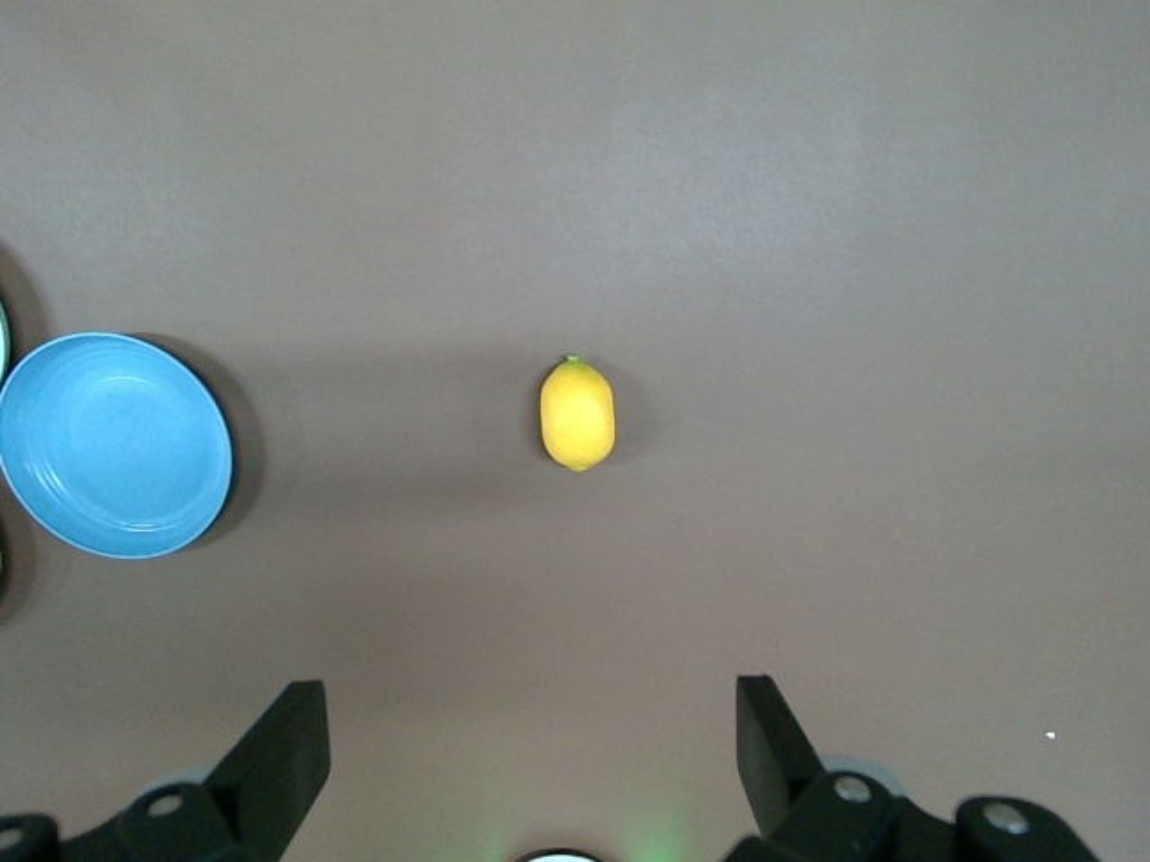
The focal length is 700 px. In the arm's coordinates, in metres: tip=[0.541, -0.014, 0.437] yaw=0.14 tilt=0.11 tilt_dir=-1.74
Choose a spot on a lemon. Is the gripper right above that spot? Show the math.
Lemon: pixel (577, 404)
Spot straight below the gripper: (576, 401)
Offset right in the image ≈ 0.001 m
Offset up in the image ≈ -0.003 m
Image right, in the arm's axes = (cos(yaw), sin(yaw)) = (cos(0.14), sin(0.14)) = (0.990, 0.140)
Image up, in the arm's axes = (-sin(yaw), cos(yaw)) = (-0.140, 0.990)
Move = offset right × image right + offset up × image up = 0.001 × (0.990, 0.140) + (-0.003) × (-0.140, 0.990) = (0.001, -0.003) m
Goal = tip + move = (0.541, -0.014) + (0.001, -0.003) = (0.542, -0.017) m
Distance to move = √(0.001² + (-0.003)²) = 0.003 m
Lined up (within 0.02 m)? 0.003 < 0.02, so yes
